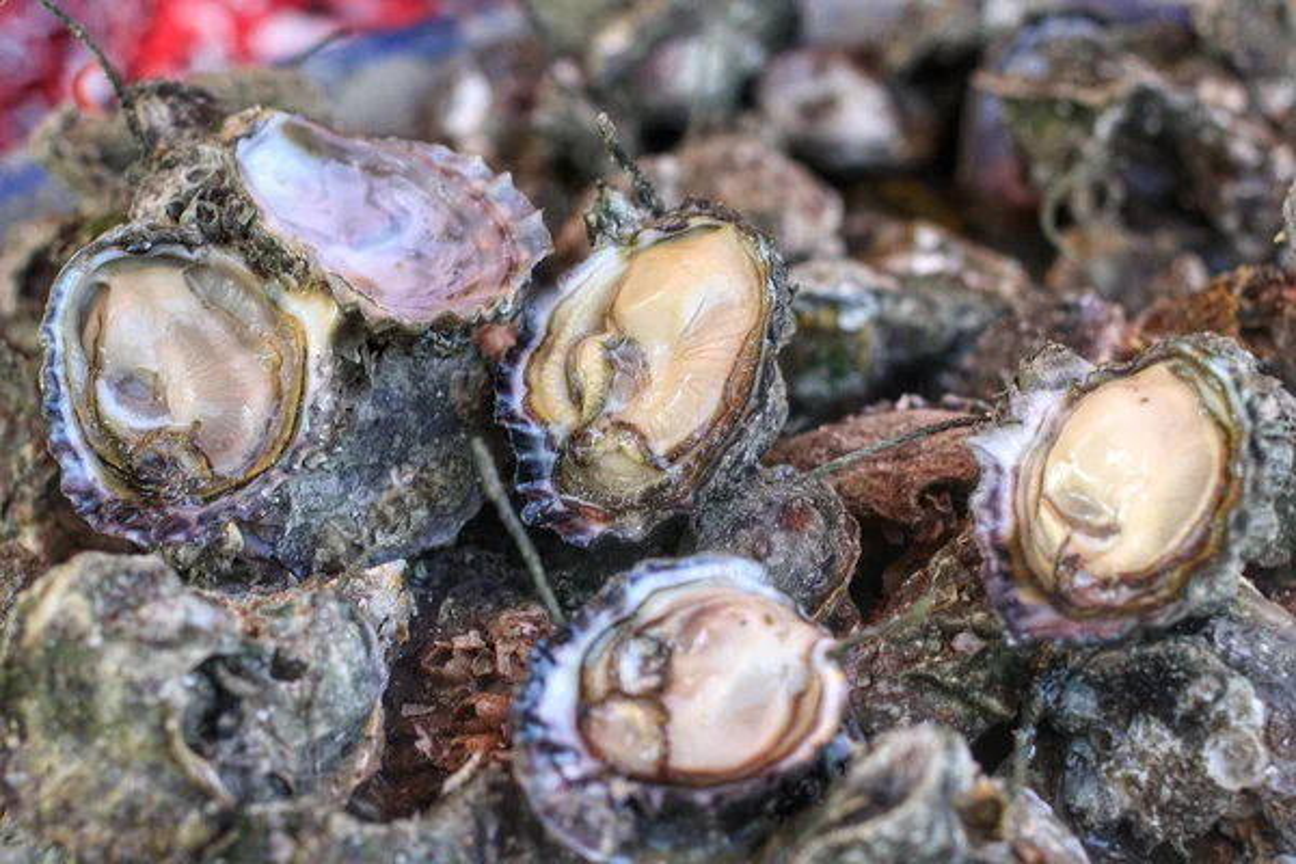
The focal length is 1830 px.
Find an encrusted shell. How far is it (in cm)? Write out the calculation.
Pixel: (679, 461)
Opposite edges: (532, 521), (770, 245)
Size in the image = sqrt((770 - 532)^2 + (521 - 245)^2) = 364 px
Actual size ≈ 6.1 cm
Distance = focal length * actual size / size in the image = 1830 * 6.1 / 364 = 30.7 cm
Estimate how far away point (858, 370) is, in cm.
40.1
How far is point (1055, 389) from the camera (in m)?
0.302
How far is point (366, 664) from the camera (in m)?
0.284
